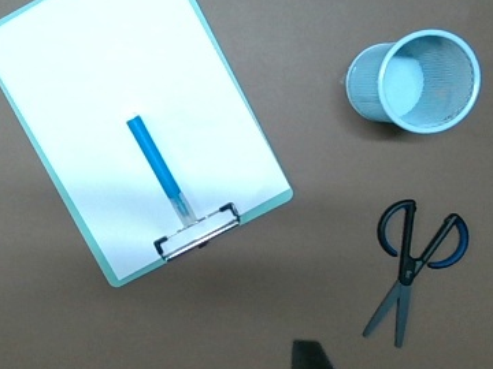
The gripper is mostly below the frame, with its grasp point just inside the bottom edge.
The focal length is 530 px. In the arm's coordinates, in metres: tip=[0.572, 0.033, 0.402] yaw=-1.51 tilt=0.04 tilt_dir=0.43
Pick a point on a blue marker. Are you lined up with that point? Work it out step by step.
Blue marker: pixel (182, 209)
Where the gripper would land: (168, 189)
Offset right in the image ≈ 0.016 m
Offset up in the image ≈ -0.022 m
Image right, in the arm's axes = (cos(yaw), sin(yaw)) = (cos(-1.51), sin(-1.51)) = (0.061, -0.998)
Image up, in the arm's axes = (-sin(yaw), cos(yaw)) = (0.998, 0.061)
Move = offset right * image right + offset up * image up = 0.016 * (0.061, -0.998) + (-0.022) * (0.998, 0.061) = (-0.021, -0.017) m
Target = tip + move = (0.572, 0.033) + (-0.021, -0.017) = (0.551, 0.016) m
Length of the move = sqrt((-0.021)^2 + (-0.017)^2) = 0.027 m
Lined up (within 0.02 m)? 0.027 >= 0.02, so no
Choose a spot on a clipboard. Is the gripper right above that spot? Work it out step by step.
Clipboard: pixel (115, 48)
Where the gripper would land: (168, 189)
Offset right in the image ≈ -0.052 m
Offset up in the image ≈ 0.148 m
Image right, in the arm's axes = (cos(yaw), sin(yaw)) = (cos(-1.51), sin(-1.51)) = (0.061, -0.998)
Image up, in the arm's axes = (-sin(yaw), cos(yaw)) = (0.998, 0.061)
Move = offset right * image right + offset up * image up = -0.052 * (0.061, -0.998) + 0.148 * (0.998, 0.061) = (0.145, 0.061) m
Target = tip + move = (0.572, 0.033) + (0.145, 0.061) = (0.717, 0.094) m
Length of the move = sqrt(0.145^2 + 0.061^2) = 0.157 m
Lined up (within 0.02 m)? 0.157 >= 0.02, so no
